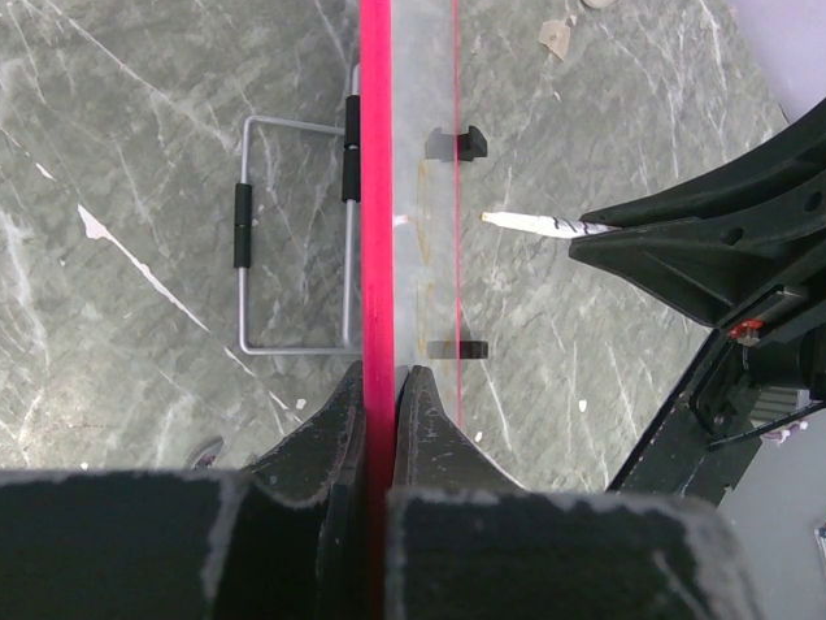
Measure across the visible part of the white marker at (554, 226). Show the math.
Real size ≈ 6.0 cm
Endpoints: (480, 216), (597, 233)
Apparent size = √((597 − 480)² + (233 − 216)²) = 118 px
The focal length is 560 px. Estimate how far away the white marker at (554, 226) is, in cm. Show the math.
Depth = focal length × real size / apparent size = 560 × 6.0 / 118 = 28.5 cm
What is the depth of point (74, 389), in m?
0.314
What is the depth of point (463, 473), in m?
0.078
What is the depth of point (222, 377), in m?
0.350
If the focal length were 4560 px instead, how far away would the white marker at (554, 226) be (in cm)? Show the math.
Depth = focal length × real size / apparent size = 4560 × 6.0 / 118 = 231.9 cm
